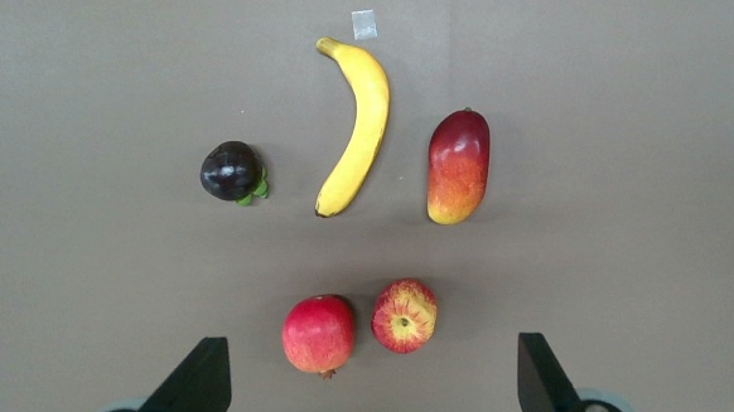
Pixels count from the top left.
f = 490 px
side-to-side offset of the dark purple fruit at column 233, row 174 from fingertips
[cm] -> left by 16.5 cm
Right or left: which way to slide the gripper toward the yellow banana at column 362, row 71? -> left
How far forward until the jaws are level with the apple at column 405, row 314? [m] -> 0.324 m
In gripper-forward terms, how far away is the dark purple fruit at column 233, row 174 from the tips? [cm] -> 32.9 cm
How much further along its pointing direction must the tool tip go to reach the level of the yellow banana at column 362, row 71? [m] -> 0.351 m
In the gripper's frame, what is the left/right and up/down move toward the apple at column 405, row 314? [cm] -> right by 0.8 cm, then down by 12.2 cm
